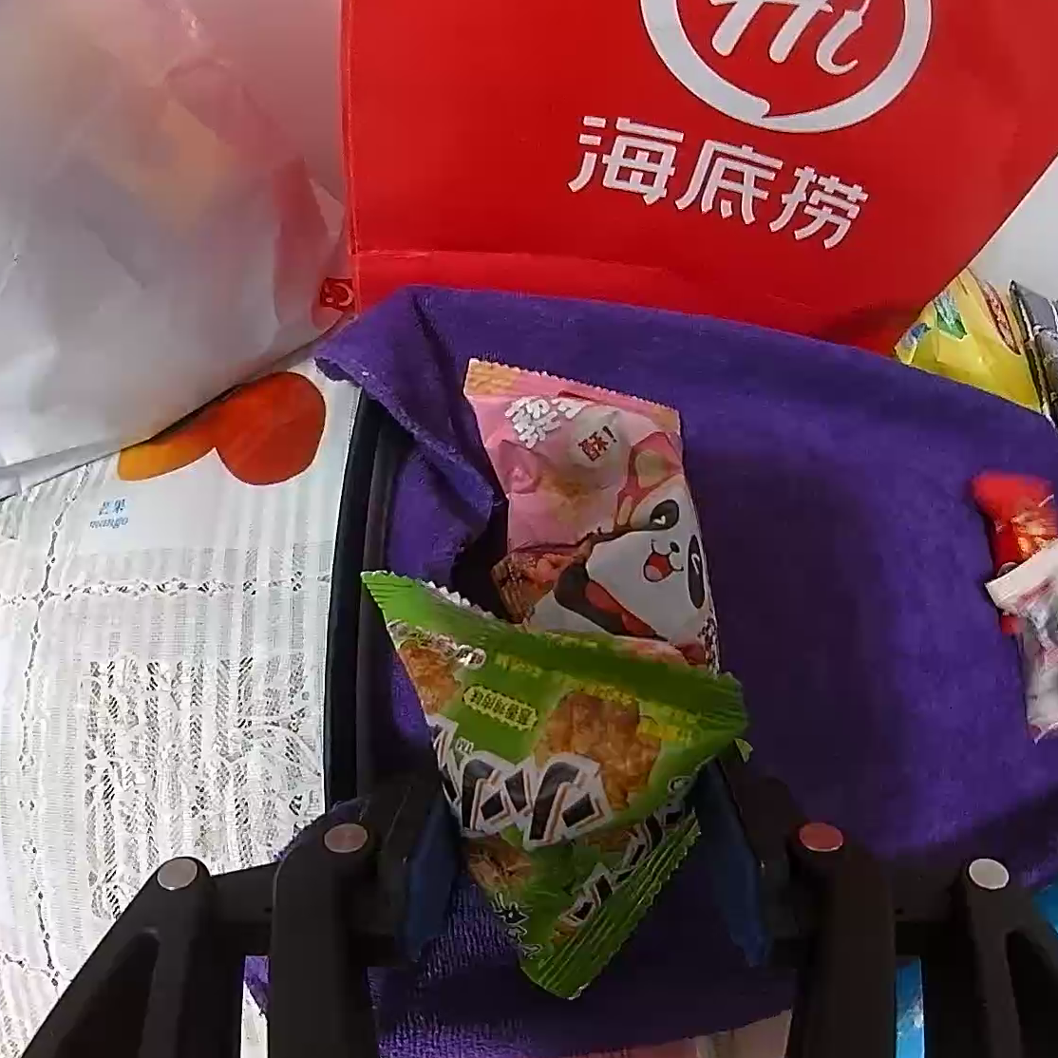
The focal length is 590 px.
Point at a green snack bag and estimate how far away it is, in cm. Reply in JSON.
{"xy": [573, 747], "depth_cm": 8.5}
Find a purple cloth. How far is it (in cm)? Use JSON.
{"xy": [831, 464], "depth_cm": 21.4}
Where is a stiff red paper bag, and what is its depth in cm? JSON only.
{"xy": [773, 122], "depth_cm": 12.2}
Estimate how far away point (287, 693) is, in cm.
14.3
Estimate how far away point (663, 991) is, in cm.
10.7
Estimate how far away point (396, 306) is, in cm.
15.8
